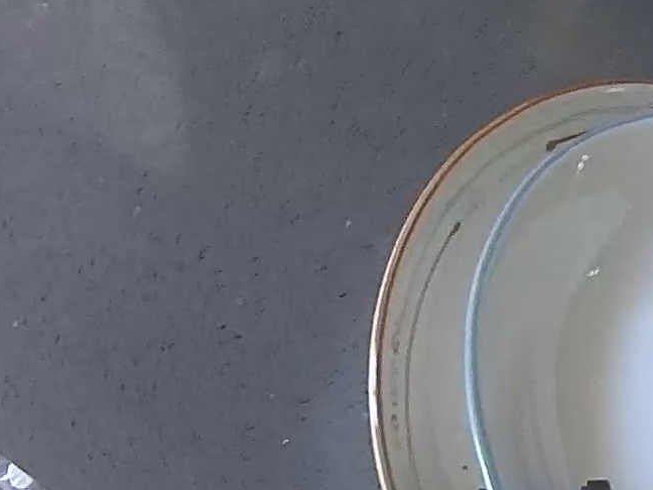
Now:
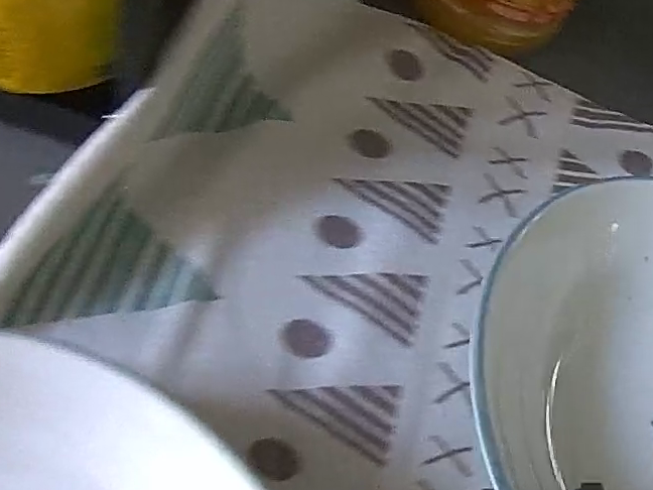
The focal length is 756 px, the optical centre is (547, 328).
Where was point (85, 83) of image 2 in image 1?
out of view
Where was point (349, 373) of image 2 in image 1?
out of view
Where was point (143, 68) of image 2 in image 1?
out of view
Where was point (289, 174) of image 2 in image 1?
out of view
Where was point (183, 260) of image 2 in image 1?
out of view
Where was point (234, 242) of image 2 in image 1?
out of view
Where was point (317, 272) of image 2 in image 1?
out of view
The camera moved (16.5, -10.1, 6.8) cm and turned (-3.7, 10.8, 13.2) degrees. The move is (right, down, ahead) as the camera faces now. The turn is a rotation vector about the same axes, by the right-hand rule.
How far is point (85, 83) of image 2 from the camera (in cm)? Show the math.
In image 1: out of view, so can't triangulate
Estimated depth ≈ 22.0 cm
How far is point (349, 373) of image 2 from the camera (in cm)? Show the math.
In image 1: out of view, so can't triangulate
Estimated depth ≈ 25.9 cm
